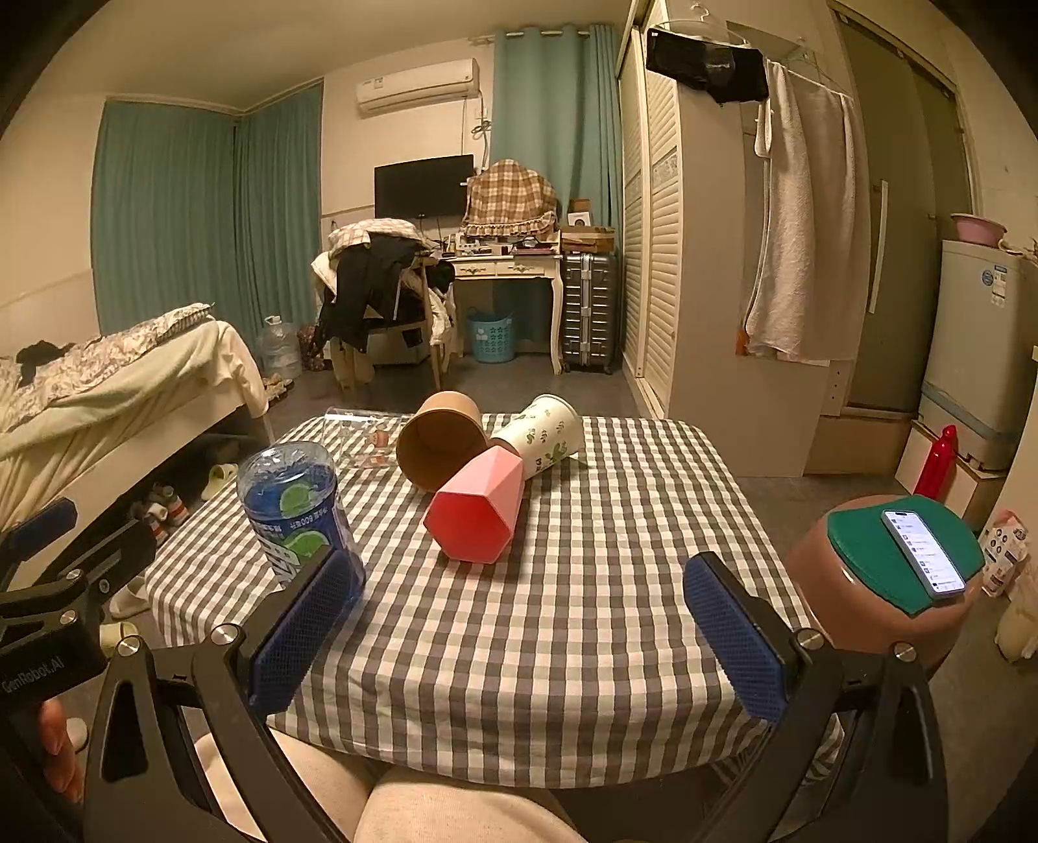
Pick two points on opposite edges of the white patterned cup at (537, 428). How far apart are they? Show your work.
Actual size ≈ 6.1 cm
Endpoints: (523, 410), (561, 459)
Apparent size = √((561 − 523)² + (459 − 410)²) = 62 px
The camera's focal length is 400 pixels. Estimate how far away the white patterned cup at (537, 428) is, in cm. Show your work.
Distance = focal length × actual size ÷ apparent size = 400 × 6.1 ÷ 62 = 39.4 cm
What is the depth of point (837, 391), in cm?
110.8
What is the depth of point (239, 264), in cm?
272.7
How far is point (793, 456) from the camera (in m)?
1.23
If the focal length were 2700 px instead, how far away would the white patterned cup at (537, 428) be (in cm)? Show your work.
Distance = focal length × actual size ÷ apparent size = 2700 × 6.1 ÷ 62 = 265.6 cm
